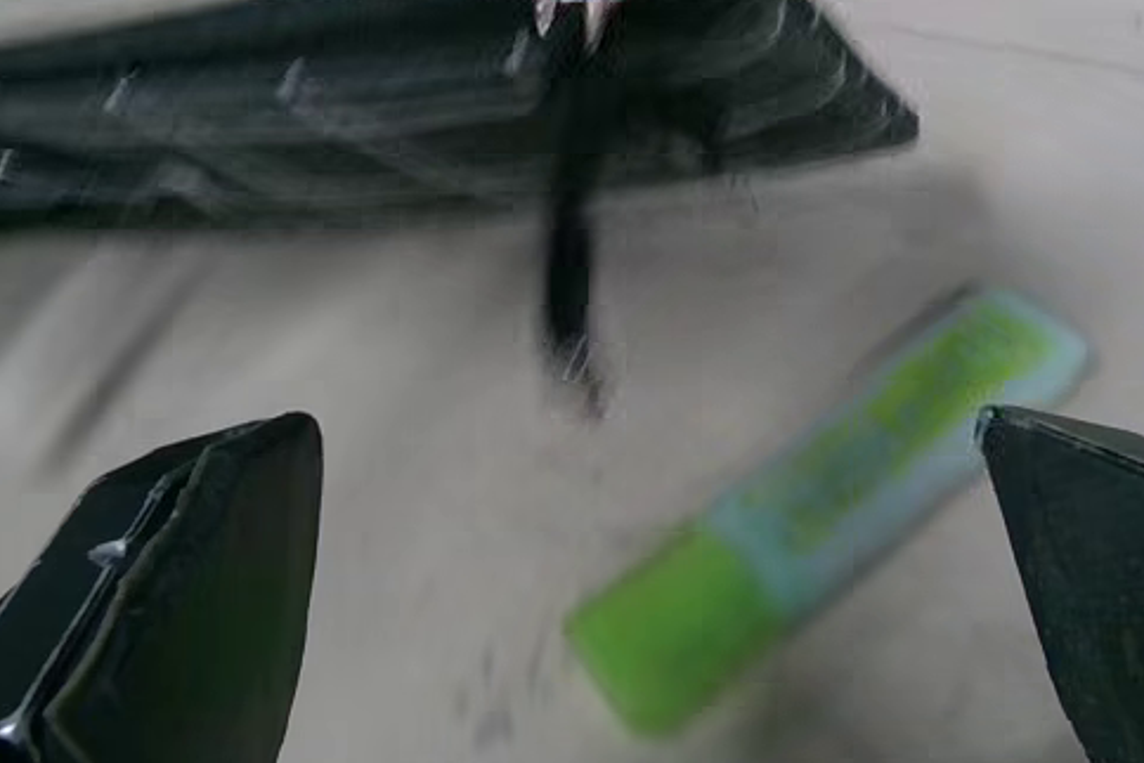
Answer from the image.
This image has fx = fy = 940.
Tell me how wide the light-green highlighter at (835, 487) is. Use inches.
approximately 1.0 in
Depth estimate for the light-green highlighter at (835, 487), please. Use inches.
approximately 6.8 in
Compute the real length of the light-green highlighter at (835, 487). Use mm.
approximately 110 mm
